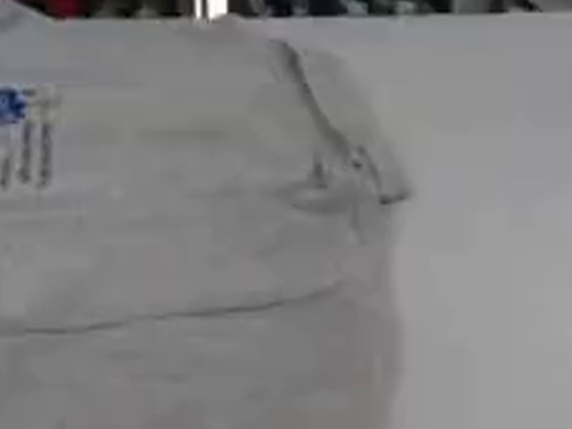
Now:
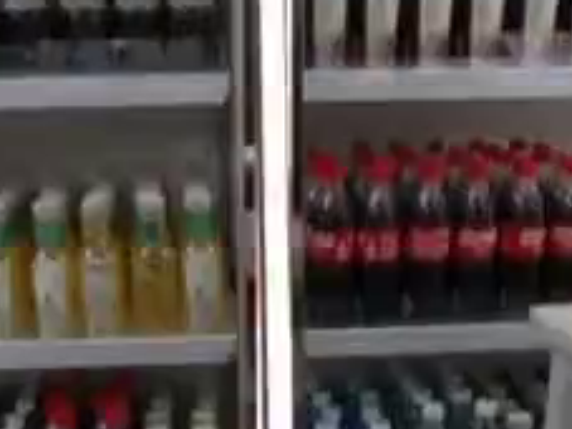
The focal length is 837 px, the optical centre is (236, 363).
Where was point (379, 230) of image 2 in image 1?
out of view
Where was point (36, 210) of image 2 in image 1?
out of view
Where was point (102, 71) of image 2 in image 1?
out of view
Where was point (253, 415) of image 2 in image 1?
[191, 3]
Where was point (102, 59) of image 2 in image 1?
out of view
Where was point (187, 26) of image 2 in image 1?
out of view
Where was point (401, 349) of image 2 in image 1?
out of view
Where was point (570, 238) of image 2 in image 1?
out of view
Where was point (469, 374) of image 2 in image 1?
out of view
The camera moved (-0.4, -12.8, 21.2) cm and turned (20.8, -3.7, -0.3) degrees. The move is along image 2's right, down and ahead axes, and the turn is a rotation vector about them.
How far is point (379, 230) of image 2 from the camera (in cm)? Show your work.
In image 1: out of view, so can't triangulate
Estimated depth ≈ 118.3 cm
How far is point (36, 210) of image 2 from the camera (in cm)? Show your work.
In image 1: out of view, so can't triangulate
Estimated depth ≈ 116.9 cm
